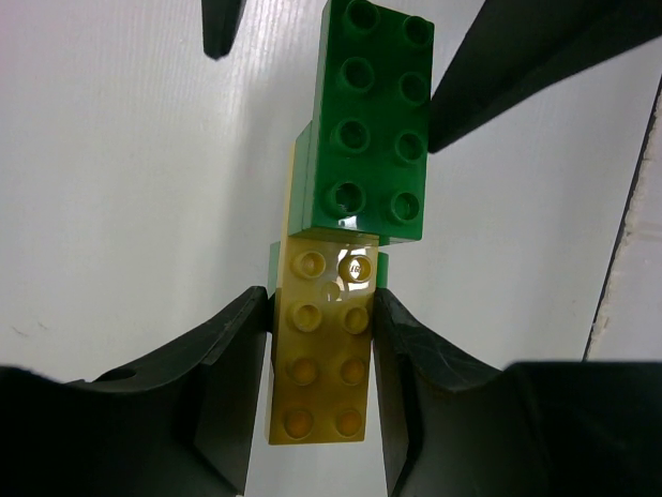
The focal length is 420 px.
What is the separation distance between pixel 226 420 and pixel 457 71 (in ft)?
0.356

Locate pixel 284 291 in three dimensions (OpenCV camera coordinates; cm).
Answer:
(-1.5, 1.4, 13.2)

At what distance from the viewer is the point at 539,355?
0.381 metres

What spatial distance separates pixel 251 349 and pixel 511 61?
0.100m

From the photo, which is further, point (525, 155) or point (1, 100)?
point (525, 155)

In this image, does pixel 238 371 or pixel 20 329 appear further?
pixel 20 329

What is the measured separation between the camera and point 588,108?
34.5cm

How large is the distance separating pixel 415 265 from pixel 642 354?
0.811 feet

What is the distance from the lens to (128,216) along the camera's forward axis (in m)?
0.305

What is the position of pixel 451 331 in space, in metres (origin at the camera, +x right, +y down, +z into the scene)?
(0.105, 0.072, 0.362)

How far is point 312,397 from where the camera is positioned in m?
0.132

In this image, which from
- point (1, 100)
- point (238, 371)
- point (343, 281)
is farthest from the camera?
point (1, 100)

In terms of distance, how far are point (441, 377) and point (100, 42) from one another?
1.047ft

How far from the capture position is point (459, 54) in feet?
0.386

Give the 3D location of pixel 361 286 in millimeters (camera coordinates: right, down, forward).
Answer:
(10, 13, 138)

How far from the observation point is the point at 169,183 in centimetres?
30.6

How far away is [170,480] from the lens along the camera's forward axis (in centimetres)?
7.0

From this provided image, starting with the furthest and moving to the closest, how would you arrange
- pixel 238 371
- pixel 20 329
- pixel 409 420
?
pixel 20 329, pixel 238 371, pixel 409 420

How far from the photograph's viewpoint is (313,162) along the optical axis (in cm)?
11.1

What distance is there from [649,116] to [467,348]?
0.255 m

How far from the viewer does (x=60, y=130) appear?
289 millimetres

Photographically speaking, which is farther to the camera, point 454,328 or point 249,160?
point 454,328

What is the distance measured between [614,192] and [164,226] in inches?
14.88
